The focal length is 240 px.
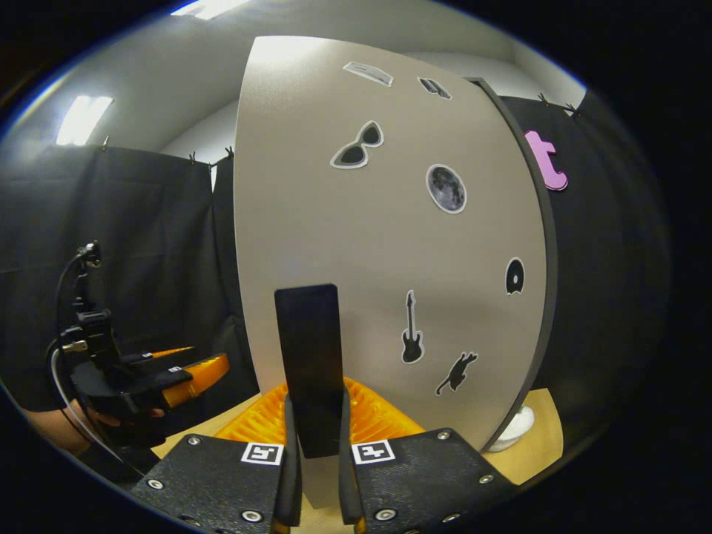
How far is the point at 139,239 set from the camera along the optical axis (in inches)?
26.74

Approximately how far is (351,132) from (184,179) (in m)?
1.107

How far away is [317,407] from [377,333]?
0.072 m

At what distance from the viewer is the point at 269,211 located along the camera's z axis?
0.150 meters

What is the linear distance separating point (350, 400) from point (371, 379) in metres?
0.056

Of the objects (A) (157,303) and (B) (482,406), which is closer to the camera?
(B) (482,406)

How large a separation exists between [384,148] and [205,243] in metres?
0.931

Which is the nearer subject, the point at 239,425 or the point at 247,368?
the point at 239,425

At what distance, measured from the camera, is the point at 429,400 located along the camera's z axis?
0.169 m

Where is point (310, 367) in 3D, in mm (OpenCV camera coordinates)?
(-22, 60, 113)

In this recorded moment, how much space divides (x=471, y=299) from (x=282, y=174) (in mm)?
165

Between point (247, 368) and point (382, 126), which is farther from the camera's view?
point (247, 368)

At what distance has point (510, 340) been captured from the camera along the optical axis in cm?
15.8

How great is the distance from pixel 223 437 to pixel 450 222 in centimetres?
18.5

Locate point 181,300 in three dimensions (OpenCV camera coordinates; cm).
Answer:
(-75.7, 16.4, 82.7)

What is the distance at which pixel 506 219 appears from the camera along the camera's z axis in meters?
0.146

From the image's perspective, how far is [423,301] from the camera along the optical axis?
15.8cm

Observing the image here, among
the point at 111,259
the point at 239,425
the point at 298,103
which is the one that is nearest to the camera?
the point at 239,425

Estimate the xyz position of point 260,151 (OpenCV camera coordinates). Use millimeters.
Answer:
(-65, -96, 144)

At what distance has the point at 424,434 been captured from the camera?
0.227ft

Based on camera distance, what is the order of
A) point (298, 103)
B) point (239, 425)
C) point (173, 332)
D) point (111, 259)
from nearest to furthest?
point (239, 425) → point (298, 103) → point (111, 259) → point (173, 332)

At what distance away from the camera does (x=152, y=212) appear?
733 millimetres

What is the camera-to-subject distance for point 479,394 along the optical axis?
0.164 m
